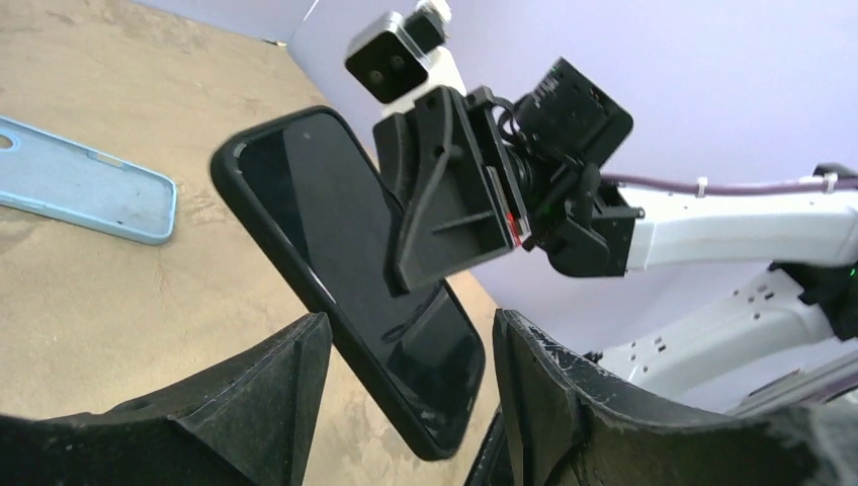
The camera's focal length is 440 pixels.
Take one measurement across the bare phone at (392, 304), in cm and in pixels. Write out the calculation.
Actual size ≈ 14.8 cm
Edges: (258, 126), (471, 409)
Size in the image = √((471 - 258)² + (409 - 126)²) = 354 px
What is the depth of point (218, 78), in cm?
58.6
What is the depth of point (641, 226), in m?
0.33
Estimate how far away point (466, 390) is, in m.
0.20
